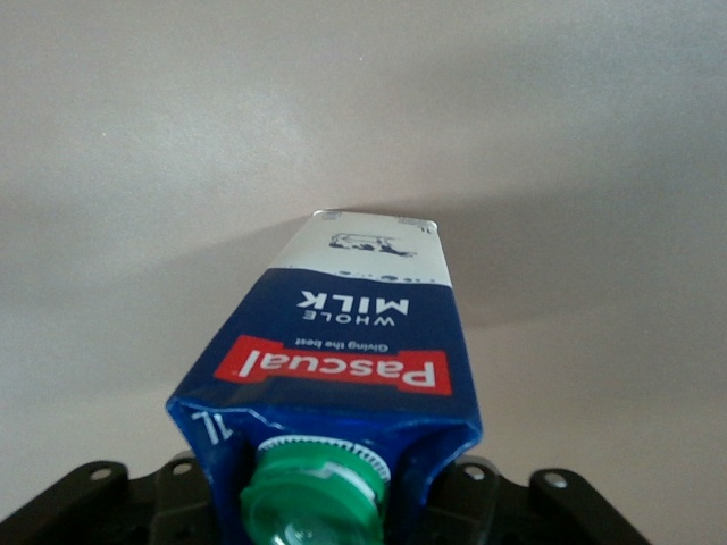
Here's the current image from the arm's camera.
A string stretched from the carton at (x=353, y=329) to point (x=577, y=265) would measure 19.7 cm.
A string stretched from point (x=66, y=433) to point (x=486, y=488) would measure 34.4 cm.
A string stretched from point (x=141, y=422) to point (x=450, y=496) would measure 29.4 cm.
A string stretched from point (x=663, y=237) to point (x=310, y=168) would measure 21.2 cm.
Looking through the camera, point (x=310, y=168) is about 25.3 cm away.
